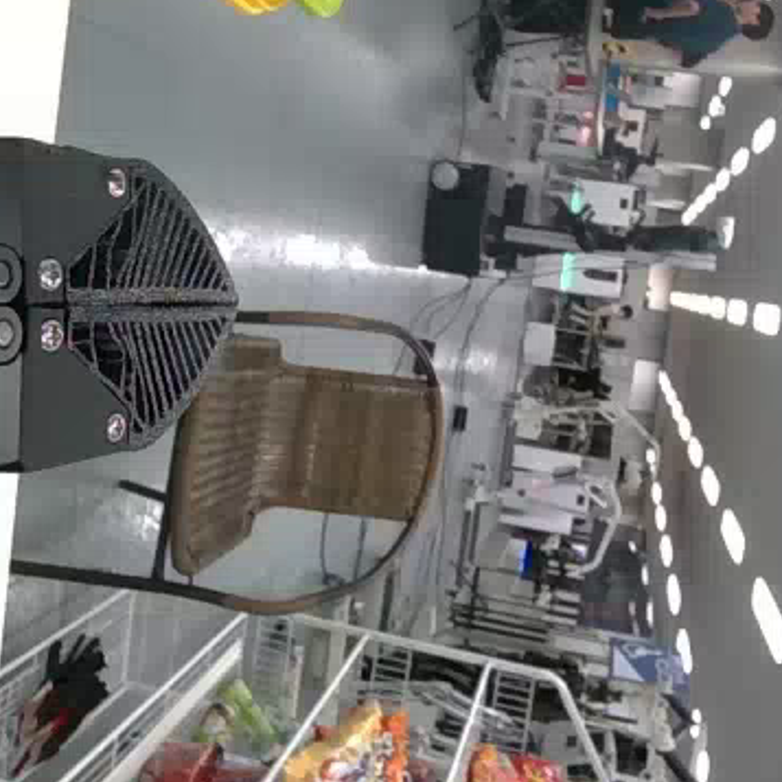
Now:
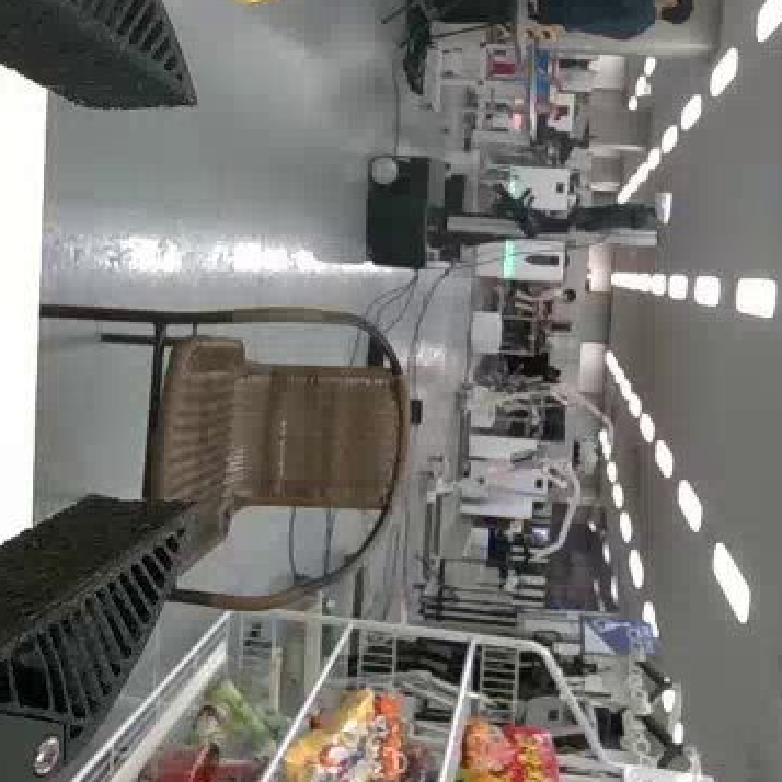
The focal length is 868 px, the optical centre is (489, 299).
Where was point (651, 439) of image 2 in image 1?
[699, 464]
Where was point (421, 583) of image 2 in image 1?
[453, 590]
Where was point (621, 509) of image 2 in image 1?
[662, 532]
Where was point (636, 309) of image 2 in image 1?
[692, 332]
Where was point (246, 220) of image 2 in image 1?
[301, 218]
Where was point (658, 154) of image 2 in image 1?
[727, 176]
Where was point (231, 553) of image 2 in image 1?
[261, 547]
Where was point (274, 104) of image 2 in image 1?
[338, 104]
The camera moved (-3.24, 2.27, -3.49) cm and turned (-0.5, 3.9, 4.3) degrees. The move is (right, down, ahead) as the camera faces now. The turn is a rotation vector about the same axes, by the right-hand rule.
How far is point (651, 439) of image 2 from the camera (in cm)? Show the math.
Match in image 1: (699, 464)
Lens distortion: small
Corrected for the turn = (699, 464) rotated by (0.5, -3.9, -4.3) degrees = (648, 440)
Shift in x = 648 − 651 = -3 px, too small to triangulate
Depth by eye ≈ 936.1 cm
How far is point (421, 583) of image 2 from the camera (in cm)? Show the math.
Match in image 1: (453, 590)
Lens distortion: small
Corrected for the turn = (453, 590) rotated by (0.5, -3.9, -4.3) degrees = (416, 587)
Shift in x = 416 − 421 = -5 px, too small to triangulate
Depth by eye ≈ 737.5 cm
